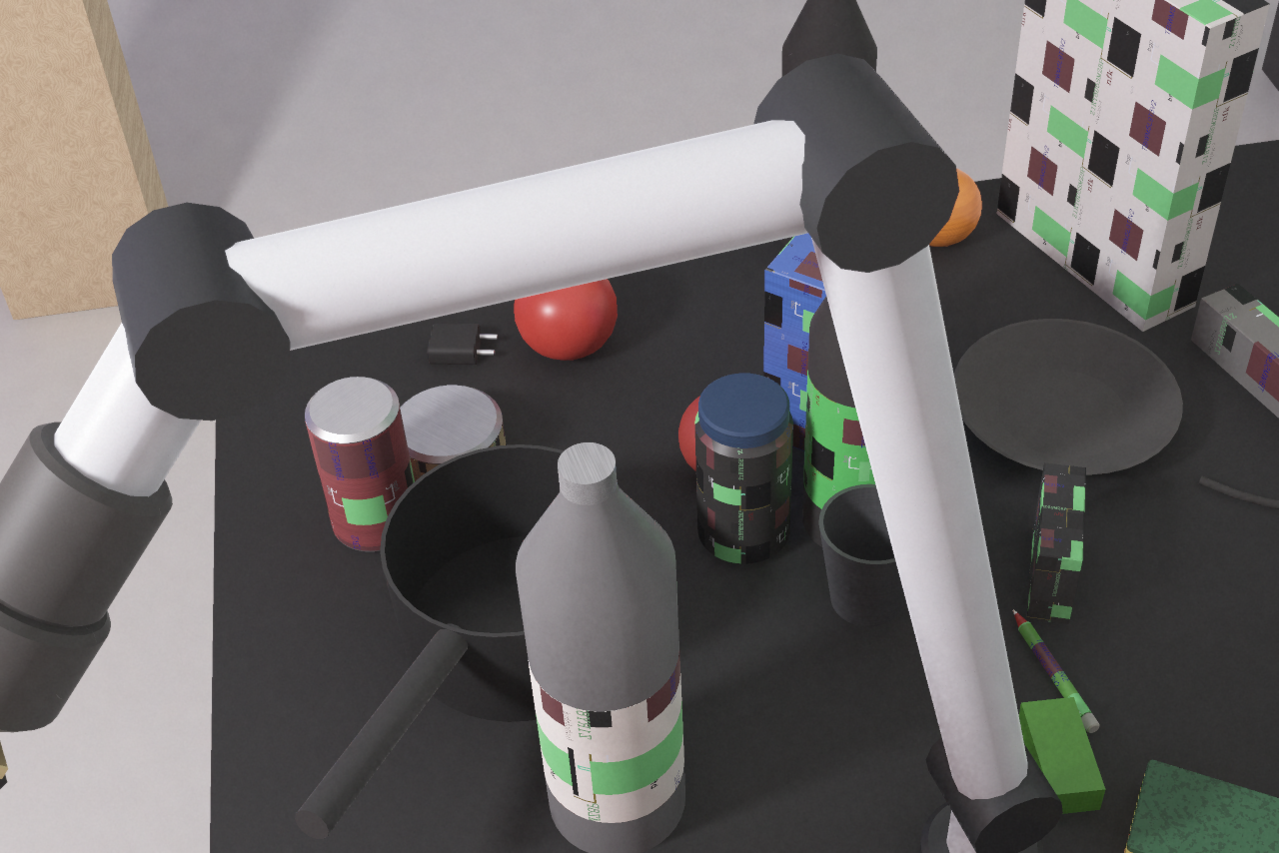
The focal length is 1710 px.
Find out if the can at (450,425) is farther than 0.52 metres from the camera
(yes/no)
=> Yes
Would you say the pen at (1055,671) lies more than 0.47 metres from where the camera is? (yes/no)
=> Yes
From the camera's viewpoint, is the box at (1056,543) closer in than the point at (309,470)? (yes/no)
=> Yes
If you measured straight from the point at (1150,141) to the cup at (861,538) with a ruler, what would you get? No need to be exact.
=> 0.4 metres
